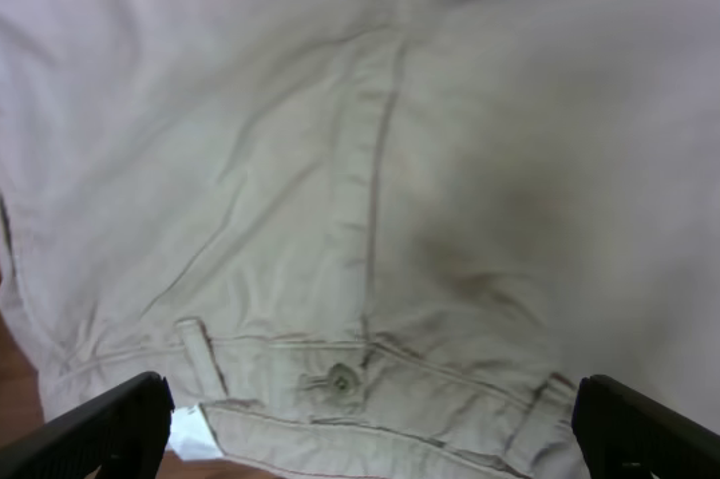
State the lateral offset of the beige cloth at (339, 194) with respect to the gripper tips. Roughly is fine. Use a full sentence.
For the fingers to line up with the beige cloth, the hand should shift 2 cm left.
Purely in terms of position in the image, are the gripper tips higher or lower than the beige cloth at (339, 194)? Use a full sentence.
The gripper tips are lower in the image.
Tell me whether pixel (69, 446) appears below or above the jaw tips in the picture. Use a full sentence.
Pixel (69, 446) appears below the jaw tips in the picture.
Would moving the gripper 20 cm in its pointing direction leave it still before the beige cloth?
No.
